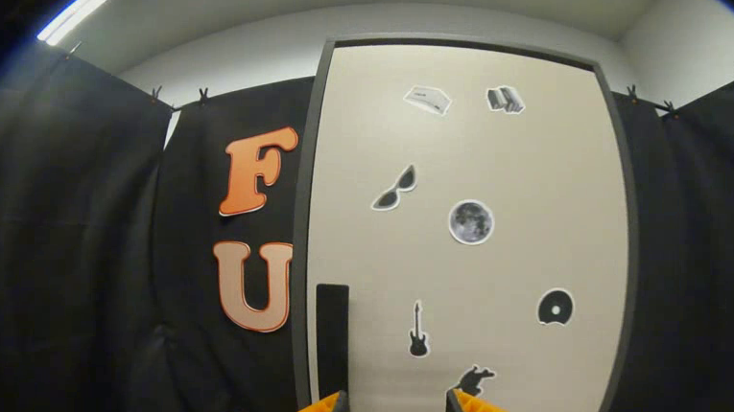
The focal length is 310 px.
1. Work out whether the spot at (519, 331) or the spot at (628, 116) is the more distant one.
the spot at (628, 116)
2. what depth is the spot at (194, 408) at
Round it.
77 centimeters
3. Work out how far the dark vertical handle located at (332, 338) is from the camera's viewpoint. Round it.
28 centimeters
